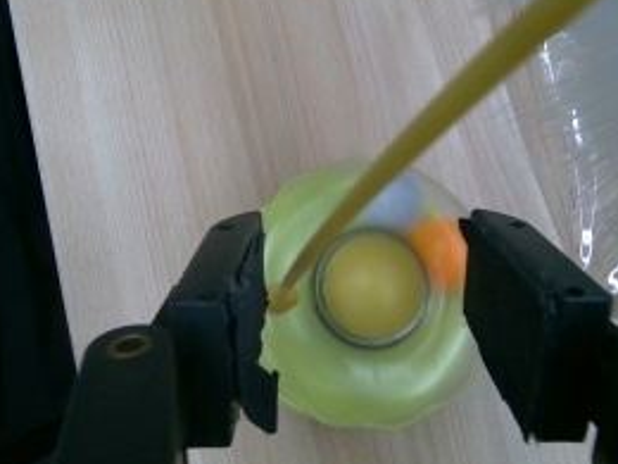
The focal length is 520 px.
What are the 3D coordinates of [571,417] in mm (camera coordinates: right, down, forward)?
(41, 29, 79)

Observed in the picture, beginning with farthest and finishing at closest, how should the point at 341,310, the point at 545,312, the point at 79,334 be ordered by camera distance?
1. the point at 79,334
2. the point at 341,310
3. the point at 545,312

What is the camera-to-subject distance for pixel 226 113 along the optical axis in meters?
0.22

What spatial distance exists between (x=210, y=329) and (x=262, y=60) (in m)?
0.17

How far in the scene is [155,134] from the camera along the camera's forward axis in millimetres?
215

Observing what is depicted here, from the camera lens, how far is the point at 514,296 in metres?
0.08

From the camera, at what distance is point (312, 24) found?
22.7 centimetres

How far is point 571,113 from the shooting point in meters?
0.23

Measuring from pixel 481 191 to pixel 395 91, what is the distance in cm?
5.8

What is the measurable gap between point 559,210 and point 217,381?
0.639 ft

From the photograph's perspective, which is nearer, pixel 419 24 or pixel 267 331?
pixel 267 331

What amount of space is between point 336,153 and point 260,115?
36mm

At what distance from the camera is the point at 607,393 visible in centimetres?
7.3

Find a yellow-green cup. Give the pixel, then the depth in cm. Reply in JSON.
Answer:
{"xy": [369, 327], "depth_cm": 15.5}

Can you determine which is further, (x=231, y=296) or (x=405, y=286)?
(x=405, y=286)

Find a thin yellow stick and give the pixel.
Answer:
[488,60]

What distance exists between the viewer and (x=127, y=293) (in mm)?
206

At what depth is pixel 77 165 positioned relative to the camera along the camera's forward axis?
0.21m

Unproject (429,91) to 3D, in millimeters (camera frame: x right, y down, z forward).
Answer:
(54, -63, 227)
